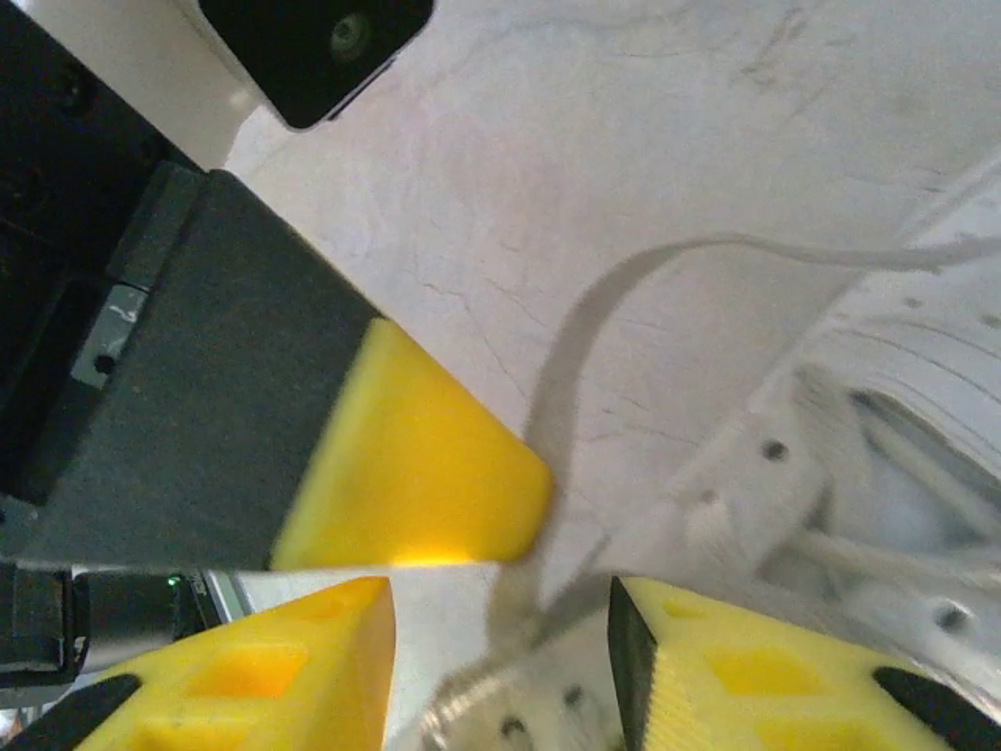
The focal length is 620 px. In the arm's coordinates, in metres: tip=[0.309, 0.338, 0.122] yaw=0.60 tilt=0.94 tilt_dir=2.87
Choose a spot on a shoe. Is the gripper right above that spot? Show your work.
Shoe: pixel (876, 423)
Spot straight below the gripper: (587, 593)
Offset right in the picture ≈ 0.045 m
Offset up in the picture ≈ 0.027 m
Picture right, in the arm's axes = (cos(yaw), sin(yaw)) = (cos(0.60), sin(0.60)) = (0.825, 0.565)
Picture up, in the arm's axes = (-sin(yaw), cos(yaw)) = (-0.565, 0.825)
Move = offset right × picture right + offset up × picture up = 0.045 × (0.825, 0.565) + 0.027 × (-0.565, 0.825) = (0.022, 0.048) m
Target = tip + move = (0.309, 0.338) + (0.022, 0.048) = (0.331, 0.386) m
Distance to move = √(0.022² + 0.048²) = 0.053 m
Lined up (within 0.02 m)? 0.053 ≥ 0.02, so no
